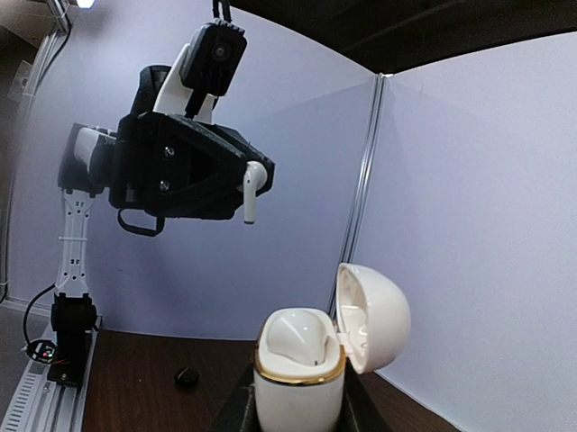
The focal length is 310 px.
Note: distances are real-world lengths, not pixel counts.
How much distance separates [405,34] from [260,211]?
2.630 m

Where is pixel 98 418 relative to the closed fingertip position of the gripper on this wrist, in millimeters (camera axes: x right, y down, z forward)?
(-311, 271, 250)

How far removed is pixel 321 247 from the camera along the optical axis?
0.964 m

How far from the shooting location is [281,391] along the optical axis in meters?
0.061

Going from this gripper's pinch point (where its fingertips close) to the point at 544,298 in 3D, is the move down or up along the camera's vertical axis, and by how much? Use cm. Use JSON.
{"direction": "down", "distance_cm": 11.2}

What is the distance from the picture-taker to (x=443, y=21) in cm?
210.4

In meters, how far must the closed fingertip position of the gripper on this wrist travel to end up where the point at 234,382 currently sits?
0.593

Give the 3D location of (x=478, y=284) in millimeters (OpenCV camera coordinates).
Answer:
(416, 159, 588)

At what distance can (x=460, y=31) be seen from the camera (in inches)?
79.91

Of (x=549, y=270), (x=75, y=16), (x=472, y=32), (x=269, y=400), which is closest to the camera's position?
(x=269, y=400)

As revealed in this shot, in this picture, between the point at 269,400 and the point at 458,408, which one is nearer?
the point at 269,400

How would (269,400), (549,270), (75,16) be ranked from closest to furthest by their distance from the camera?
1. (269,400)
2. (549,270)
3. (75,16)

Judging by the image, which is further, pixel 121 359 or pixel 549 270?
pixel 121 359

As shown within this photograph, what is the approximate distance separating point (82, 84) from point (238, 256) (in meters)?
0.625

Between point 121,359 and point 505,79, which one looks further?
point 505,79

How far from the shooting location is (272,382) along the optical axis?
6.2 cm

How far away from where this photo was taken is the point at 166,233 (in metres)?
0.732

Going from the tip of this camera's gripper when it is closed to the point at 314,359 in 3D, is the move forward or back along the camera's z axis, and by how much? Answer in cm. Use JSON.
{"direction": "back", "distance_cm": 2.6}

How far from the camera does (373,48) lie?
2.731 meters

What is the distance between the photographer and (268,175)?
0.155 metres

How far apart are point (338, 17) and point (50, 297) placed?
3333 millimetres

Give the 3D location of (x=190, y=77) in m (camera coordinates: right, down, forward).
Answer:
(-0.070, -0.093, 0.187)

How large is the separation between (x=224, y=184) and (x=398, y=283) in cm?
75.2

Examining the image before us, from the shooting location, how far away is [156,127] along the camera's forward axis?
0.581 feet

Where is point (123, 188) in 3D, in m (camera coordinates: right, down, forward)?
(-0.112, -0.017, 0.180)

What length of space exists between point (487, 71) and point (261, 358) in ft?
2.831
